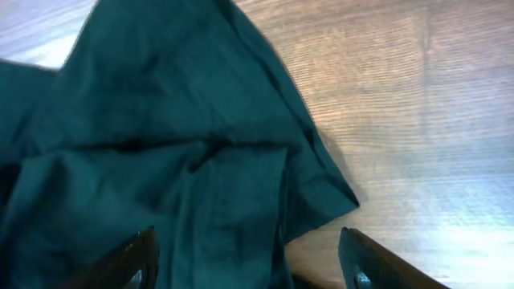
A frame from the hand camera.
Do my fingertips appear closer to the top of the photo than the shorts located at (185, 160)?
no
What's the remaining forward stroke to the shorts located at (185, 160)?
12.7 centimeters
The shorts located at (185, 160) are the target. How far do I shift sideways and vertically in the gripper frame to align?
left by 6.1 centimeters, down by 3.6 centimeters
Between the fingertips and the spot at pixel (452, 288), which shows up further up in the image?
the fingertips
